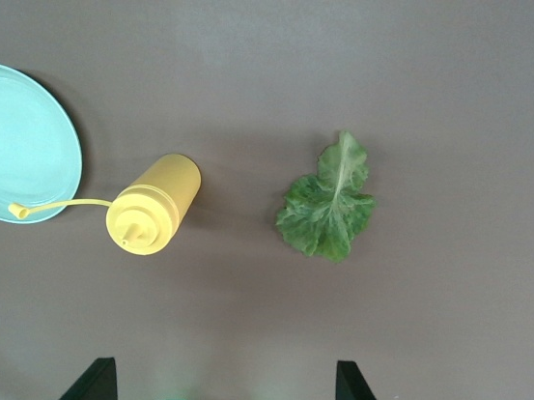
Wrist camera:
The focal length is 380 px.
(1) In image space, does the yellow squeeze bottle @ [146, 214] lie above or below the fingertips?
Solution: above
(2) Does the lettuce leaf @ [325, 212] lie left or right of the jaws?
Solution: right
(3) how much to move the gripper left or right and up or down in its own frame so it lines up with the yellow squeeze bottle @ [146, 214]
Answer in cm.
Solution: left 8.2 cm and up 5.7 cm
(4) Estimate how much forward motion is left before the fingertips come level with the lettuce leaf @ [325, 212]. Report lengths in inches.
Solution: 12.8 in
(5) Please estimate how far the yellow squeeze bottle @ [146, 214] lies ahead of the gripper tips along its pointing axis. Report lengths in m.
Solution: 0.172 m
